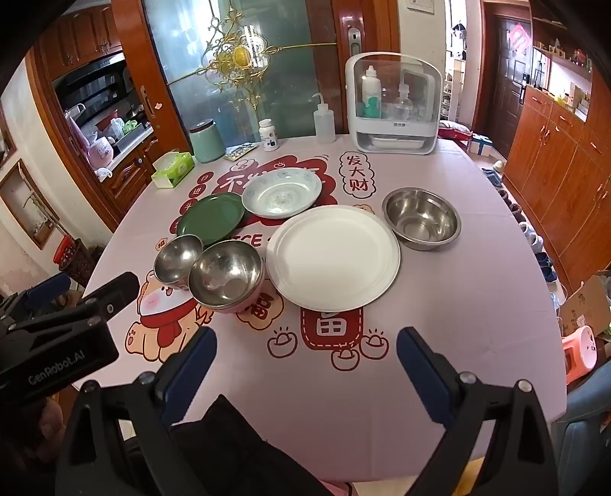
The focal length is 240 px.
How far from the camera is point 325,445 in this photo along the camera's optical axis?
0.231 m

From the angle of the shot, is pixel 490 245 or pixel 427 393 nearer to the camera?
pixel 427 393

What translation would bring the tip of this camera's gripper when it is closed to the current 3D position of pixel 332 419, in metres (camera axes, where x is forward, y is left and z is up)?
(0.123, -0.032, -0.167)

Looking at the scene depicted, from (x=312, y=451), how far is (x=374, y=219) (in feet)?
1.288

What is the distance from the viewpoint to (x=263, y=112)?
681 millimetres

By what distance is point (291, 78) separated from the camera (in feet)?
1.889

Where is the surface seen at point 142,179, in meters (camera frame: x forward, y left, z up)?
(1.374, 1.254, 0.633)

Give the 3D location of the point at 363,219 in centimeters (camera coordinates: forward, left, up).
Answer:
(43.1, -10.8, 8.3)

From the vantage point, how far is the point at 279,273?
38.7cm

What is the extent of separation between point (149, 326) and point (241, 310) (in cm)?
21.2

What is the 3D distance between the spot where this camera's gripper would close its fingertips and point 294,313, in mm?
226

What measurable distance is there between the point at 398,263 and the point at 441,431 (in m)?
0.270

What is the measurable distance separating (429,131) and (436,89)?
12.7 cm

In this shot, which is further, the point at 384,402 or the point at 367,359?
the point at 367,359

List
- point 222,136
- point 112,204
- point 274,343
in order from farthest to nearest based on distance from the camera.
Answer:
point 112,204, point 222,136, point 274,343

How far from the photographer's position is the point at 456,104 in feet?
6.652

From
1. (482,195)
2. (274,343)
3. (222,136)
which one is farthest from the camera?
(222,136)

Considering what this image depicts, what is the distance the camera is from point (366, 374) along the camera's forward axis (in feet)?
0.927

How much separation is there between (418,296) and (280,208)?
1.064 ft

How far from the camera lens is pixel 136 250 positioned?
0.493 meters

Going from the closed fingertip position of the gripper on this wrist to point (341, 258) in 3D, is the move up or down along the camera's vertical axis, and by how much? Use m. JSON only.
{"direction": "up", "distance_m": 0.044}

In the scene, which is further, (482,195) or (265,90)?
(265,90)

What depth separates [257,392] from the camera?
284mm

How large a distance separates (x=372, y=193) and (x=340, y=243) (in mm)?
167

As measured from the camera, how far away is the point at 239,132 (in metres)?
0.740

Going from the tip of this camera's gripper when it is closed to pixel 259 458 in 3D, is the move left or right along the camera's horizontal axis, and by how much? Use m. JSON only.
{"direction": "left", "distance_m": 0.061}

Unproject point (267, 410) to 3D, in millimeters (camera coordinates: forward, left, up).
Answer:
(267, 53, -200)
